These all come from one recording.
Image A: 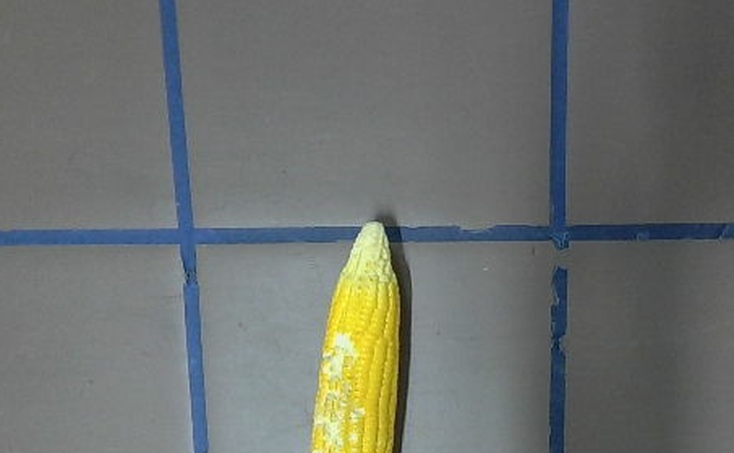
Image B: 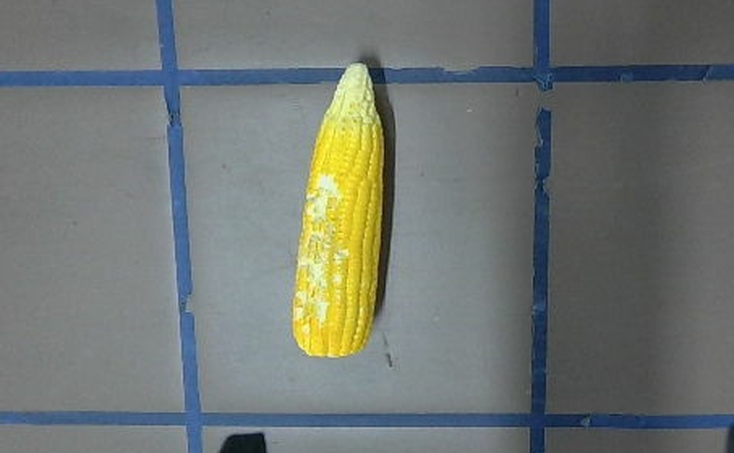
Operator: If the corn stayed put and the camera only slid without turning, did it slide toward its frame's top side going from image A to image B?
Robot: No.
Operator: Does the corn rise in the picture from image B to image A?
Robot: No.
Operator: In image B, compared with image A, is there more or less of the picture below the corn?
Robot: More.
